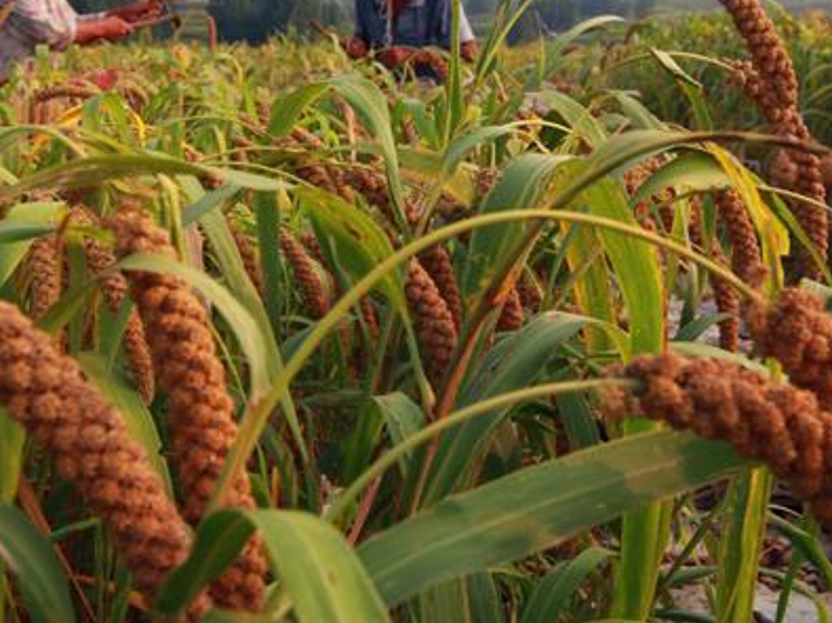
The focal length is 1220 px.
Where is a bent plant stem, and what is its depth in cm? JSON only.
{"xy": [388, 270], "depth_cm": 53.7}
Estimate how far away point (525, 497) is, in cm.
57.6
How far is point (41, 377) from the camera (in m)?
0.49
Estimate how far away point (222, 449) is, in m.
0.54
